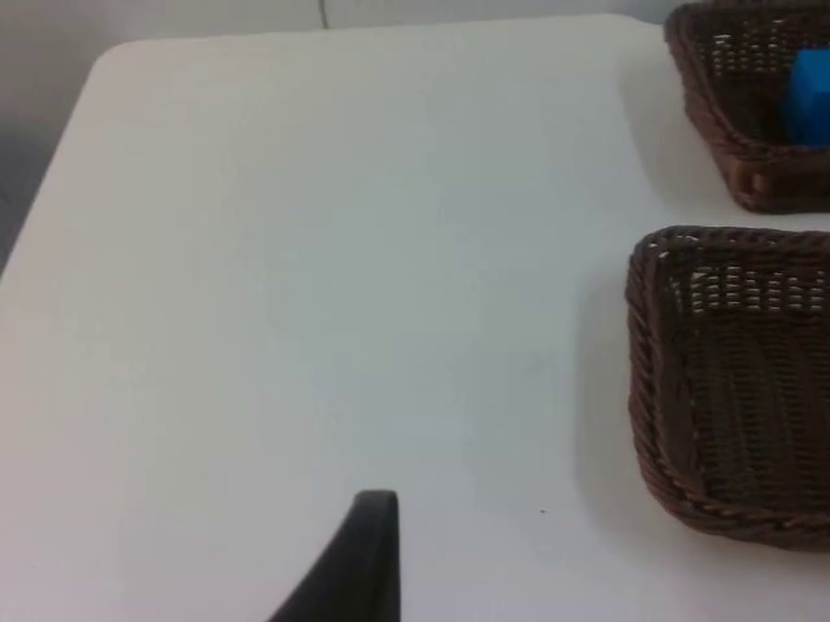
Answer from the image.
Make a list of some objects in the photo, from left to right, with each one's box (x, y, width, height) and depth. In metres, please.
- brown wicker basket: [626, 227, 204, 322], 0.449 m
- brown wicker basket: [665, 1, 165, 212], 0.625 m

